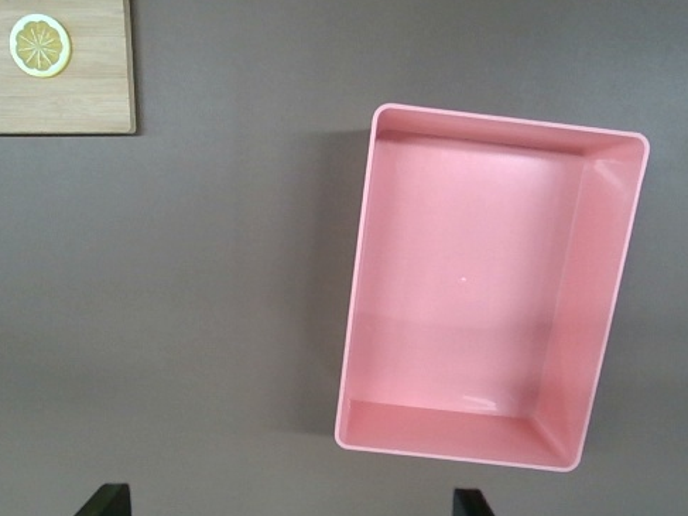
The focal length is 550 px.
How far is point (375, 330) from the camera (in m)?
0.611
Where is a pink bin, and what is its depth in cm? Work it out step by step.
Pixel: (496, 219)
Edges: (355, 274), (613, 305)
Apparent size = √((613 − 355)² + (305 − 274)²) = 260 px
True size ≈ 25.6 cm
Depth = focal length × true size ÷ apparent size = 550 × 25.6 ÷ 260 = 54.2 cm
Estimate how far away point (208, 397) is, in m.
0.631
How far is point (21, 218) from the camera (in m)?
0.592
